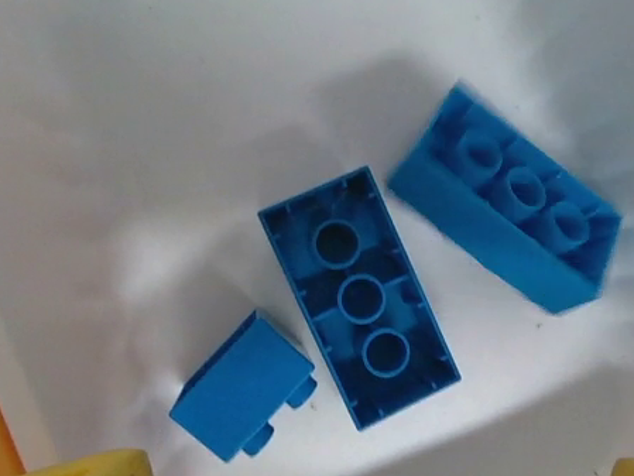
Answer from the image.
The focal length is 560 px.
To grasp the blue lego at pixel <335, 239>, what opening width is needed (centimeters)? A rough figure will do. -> Approximately 3cm.
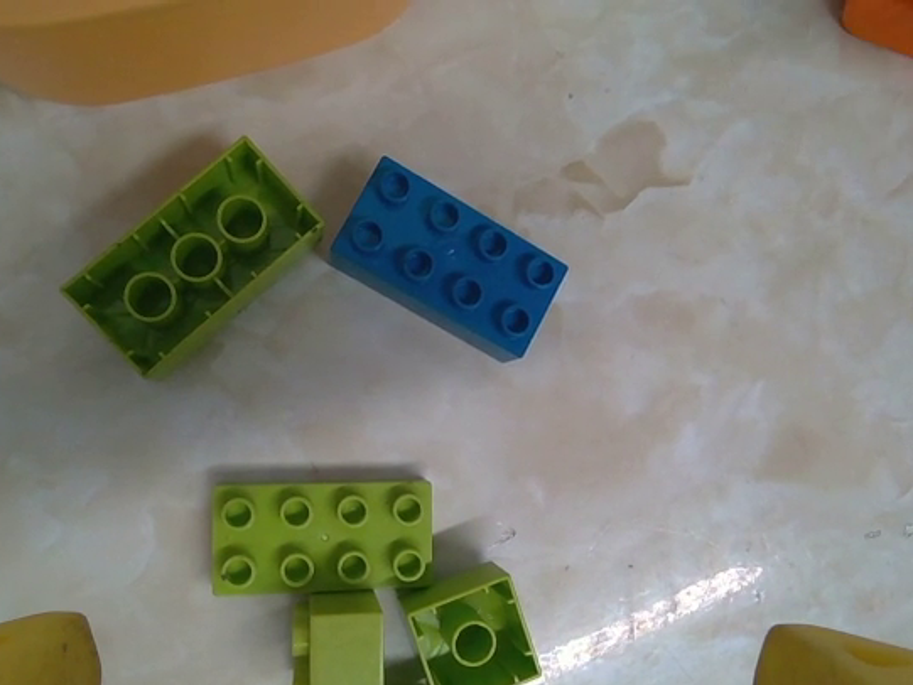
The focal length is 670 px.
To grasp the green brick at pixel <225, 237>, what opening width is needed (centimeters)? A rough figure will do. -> Approximately 3cm.
